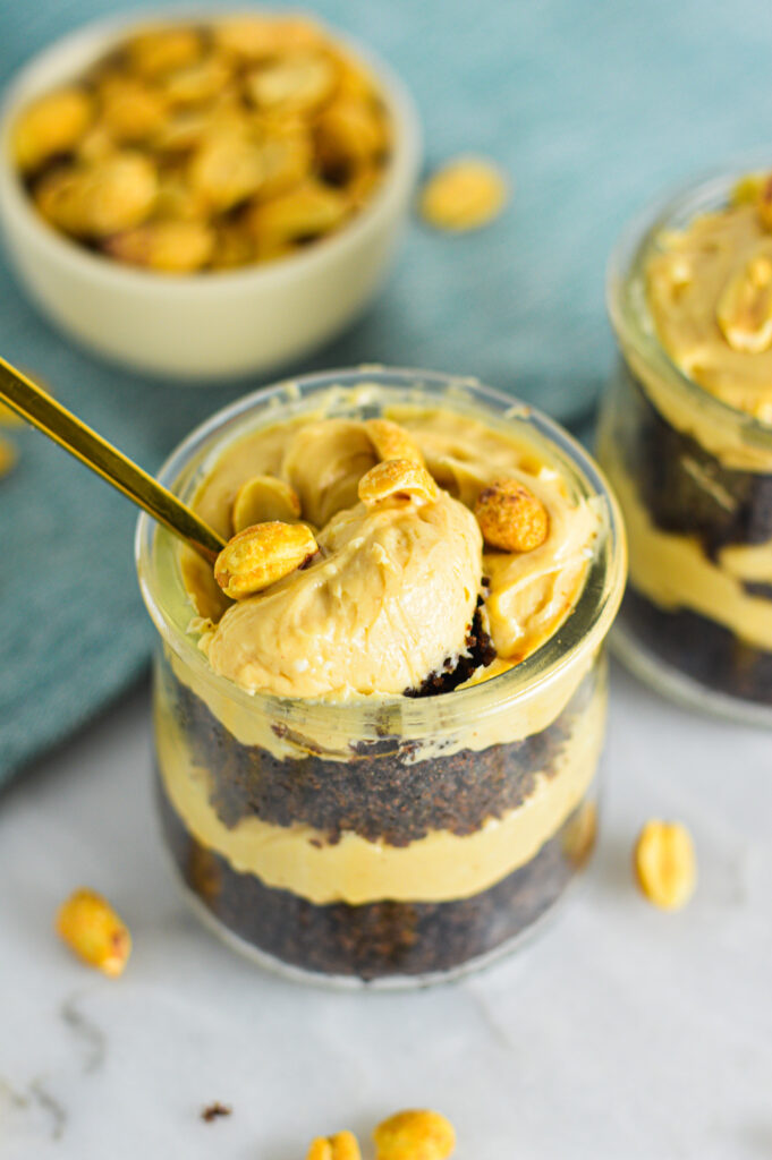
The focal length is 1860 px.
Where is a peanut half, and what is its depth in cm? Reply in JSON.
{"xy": [262, 557], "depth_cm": 28.3}
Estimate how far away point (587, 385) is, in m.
0.427
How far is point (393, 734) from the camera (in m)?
0.281
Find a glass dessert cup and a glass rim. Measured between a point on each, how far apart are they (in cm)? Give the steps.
Glass dessert cup: at (379, 768), depth: about 28.8 cm
Glass rim: at (410, 709), depth: about 28.1 cm
Difference in the image plane: about 1.1 cm
Depth difference = 28.8 - 28.1 = 0.7 cm
Straight-line distance = sqrt(difference in the image plane^2 + depth difference^2) = sqrt(1.1^2 + 0.7^2) = 1.3 cm
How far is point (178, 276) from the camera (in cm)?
40.5
